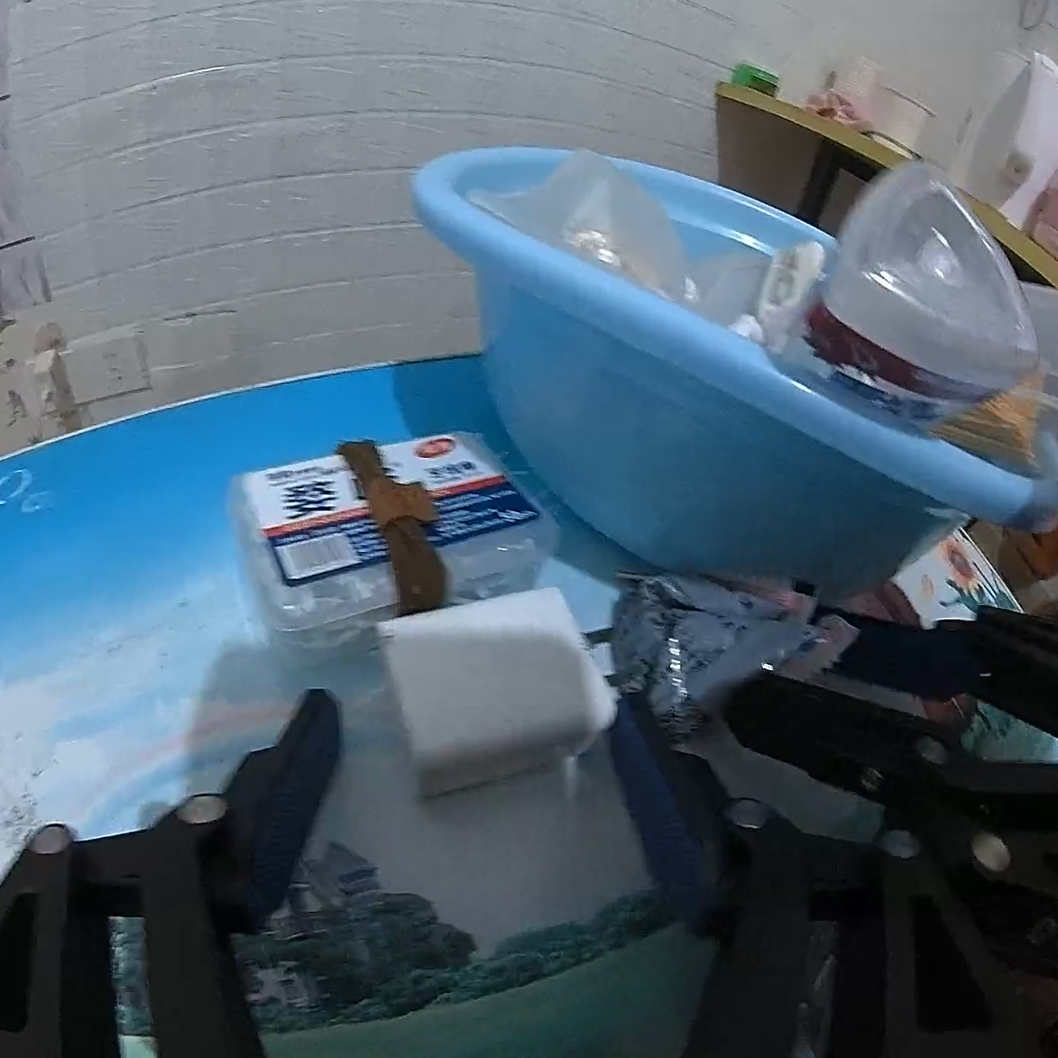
Would pulling the blue picture-printed table cover at 34,639 to the right bring it closer to the centre of the photo? Return JSON.
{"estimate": "yes"}

To slide the blue picture-printed table cover at 34,639 toward the centre of the photo, which side of it should you push on, left or right? Return JSON.
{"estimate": "left"}

